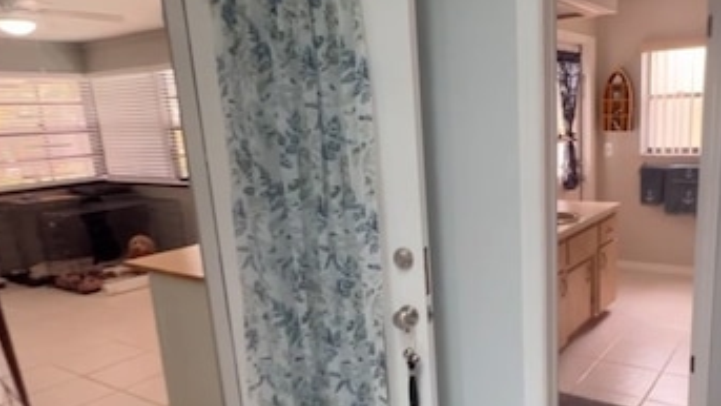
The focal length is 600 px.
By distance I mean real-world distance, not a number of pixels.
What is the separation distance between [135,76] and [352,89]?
542cm

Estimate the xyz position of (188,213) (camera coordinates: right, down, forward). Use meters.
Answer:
(-1.69, 0.13, 6.63)

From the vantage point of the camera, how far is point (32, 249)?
657 centimetres

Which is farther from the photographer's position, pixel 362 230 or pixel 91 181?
pixel 91 181

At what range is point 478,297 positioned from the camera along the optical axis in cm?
183

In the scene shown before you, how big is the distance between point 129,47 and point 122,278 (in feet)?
7.37

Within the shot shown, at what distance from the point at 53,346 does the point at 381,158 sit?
12.0ft

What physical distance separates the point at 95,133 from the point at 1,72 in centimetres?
102

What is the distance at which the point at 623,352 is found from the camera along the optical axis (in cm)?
335

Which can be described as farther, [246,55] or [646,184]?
[646,184]

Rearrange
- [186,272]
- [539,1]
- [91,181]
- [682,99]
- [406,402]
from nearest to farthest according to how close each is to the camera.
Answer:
[539,1] < [406,402] < [186,272] < [682,99] < [91,181]

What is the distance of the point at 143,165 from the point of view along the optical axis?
6902mm

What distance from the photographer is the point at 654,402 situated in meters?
2.73

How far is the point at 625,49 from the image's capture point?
4882mm

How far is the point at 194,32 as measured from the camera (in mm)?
2105

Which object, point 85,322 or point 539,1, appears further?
point 85,322

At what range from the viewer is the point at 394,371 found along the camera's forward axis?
6.13ft

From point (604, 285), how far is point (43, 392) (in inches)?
136

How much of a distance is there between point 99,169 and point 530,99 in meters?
6.48

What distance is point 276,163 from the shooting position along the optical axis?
1.96 m

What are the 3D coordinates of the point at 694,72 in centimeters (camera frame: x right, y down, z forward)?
(270, -106, 458)

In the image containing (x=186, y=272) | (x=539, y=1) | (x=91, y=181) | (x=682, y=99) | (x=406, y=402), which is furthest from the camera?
(x=91, y=181)

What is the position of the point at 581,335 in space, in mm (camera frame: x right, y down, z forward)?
(1429, 856, 3675)
